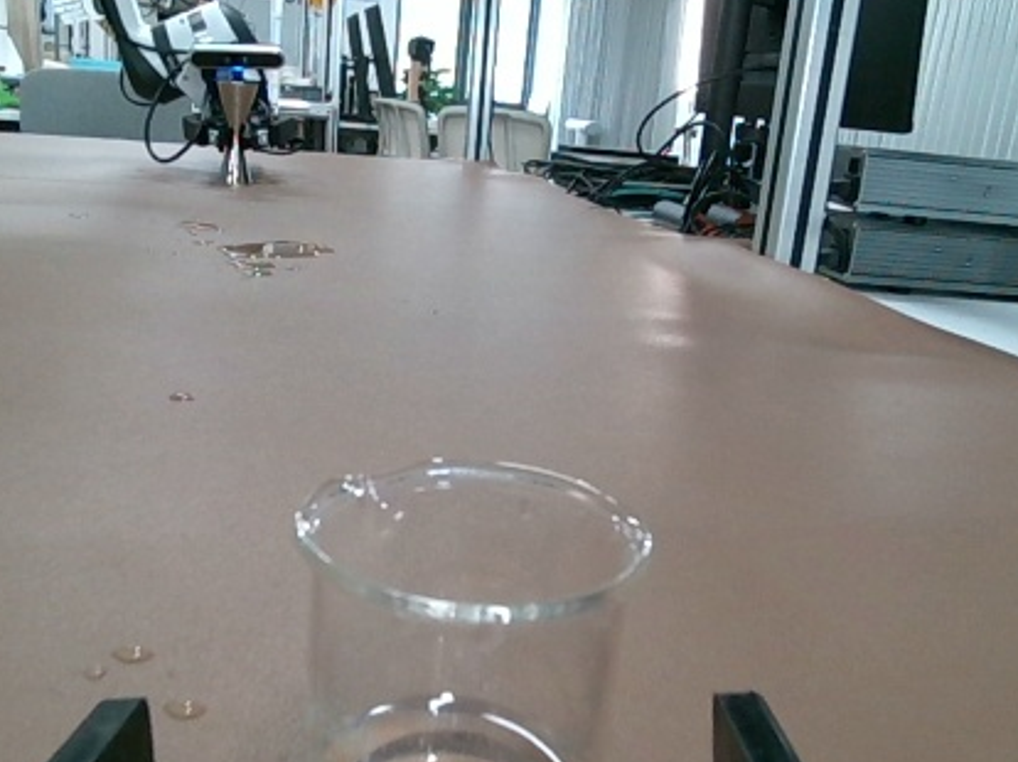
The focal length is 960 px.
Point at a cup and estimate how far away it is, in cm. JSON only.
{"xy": [470, 578], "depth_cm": 24.6}
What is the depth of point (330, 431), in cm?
34.4
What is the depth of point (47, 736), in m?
0.174
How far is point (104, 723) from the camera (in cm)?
13.6
